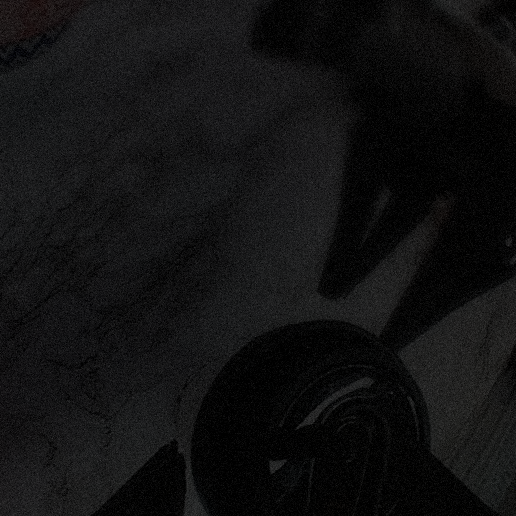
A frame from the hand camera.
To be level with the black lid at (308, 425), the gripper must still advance 0.009 meters.
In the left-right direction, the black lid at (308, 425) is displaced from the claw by 0.005 meters right.
